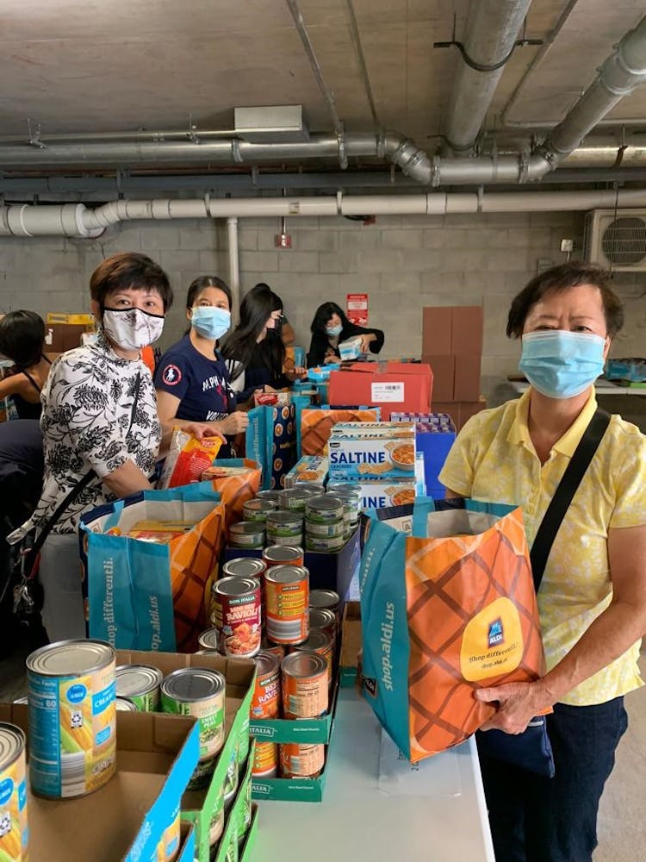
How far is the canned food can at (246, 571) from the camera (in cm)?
114.9
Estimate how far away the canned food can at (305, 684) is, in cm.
97.1
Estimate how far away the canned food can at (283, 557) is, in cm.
120.5
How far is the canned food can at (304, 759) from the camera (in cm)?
97.6
